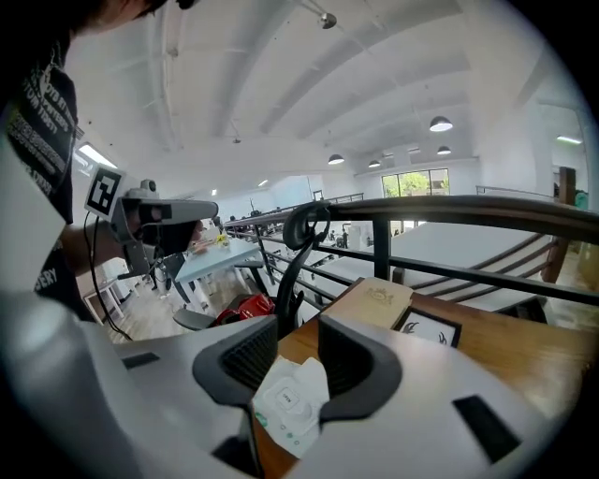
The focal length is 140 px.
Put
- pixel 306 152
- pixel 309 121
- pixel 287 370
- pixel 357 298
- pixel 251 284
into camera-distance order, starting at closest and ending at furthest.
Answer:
pixel 287 370 → pixel 357 298 → pixel 251 284 → pixel 309 121 → pixel 306 152

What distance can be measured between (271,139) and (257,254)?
14.493 ft

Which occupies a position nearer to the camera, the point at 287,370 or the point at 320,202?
the point at 287,370

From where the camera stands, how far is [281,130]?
3.69 meters

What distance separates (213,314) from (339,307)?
1.85 m

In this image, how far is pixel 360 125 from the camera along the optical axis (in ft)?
11.77

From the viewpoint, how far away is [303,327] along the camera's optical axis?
35.8 centimetres

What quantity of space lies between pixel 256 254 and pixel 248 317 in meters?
0.67

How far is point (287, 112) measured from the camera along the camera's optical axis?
9.635ft

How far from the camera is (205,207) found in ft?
0.55

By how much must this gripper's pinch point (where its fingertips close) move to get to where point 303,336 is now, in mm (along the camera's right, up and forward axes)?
(16, -185, 224)

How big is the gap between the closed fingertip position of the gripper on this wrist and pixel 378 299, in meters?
0.33

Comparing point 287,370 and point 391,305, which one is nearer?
point 287,370

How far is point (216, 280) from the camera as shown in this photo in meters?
2.53

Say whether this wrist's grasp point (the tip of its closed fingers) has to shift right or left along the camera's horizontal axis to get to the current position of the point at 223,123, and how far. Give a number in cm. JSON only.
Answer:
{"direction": "left", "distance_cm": 191.0}

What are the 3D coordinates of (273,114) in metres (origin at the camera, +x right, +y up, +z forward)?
(-0.696, 3.428, 2.932)

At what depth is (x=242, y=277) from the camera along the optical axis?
244.2cm

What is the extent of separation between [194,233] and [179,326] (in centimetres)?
209.6

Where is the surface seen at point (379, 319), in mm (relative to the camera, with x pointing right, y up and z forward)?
(183, -173, 281)

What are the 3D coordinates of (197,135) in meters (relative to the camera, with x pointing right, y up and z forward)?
(-2.601, 2.788, 2.605)

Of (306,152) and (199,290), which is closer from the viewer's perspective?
(199,290)

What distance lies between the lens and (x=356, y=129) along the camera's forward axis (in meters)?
3.79

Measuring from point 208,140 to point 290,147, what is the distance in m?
2.62

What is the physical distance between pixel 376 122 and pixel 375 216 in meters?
5.17

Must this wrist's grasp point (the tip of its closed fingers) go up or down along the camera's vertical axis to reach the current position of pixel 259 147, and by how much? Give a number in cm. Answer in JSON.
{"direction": "up", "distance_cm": 312.9}

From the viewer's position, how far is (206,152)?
319.6cm

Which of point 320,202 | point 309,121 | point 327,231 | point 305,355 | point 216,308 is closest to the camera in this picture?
point 305,355
